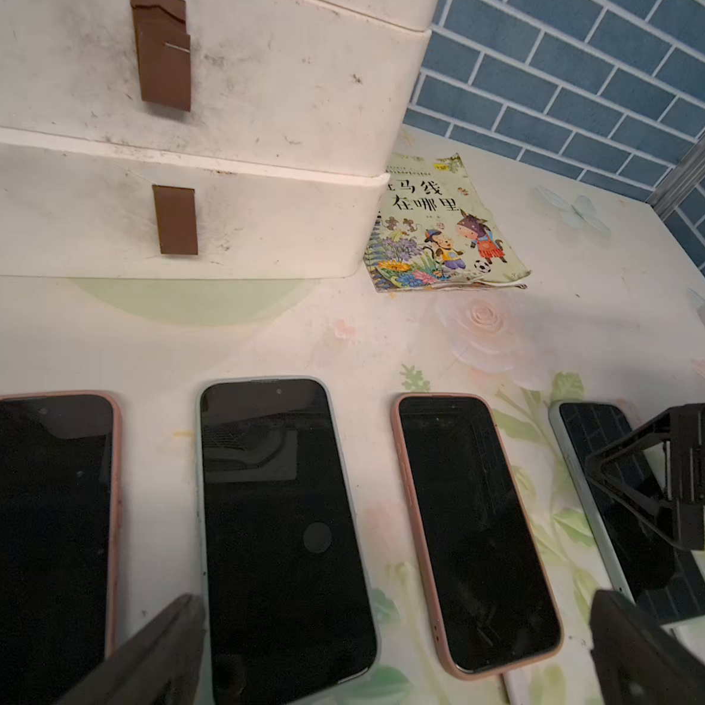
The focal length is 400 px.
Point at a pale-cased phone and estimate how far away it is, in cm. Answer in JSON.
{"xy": [281, 521], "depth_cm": 19.7}
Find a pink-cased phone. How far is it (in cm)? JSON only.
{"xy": [477, 534], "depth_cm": 23.1}
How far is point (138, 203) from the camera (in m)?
0.218
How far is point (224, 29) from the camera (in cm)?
18.0
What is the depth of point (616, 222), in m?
0.582
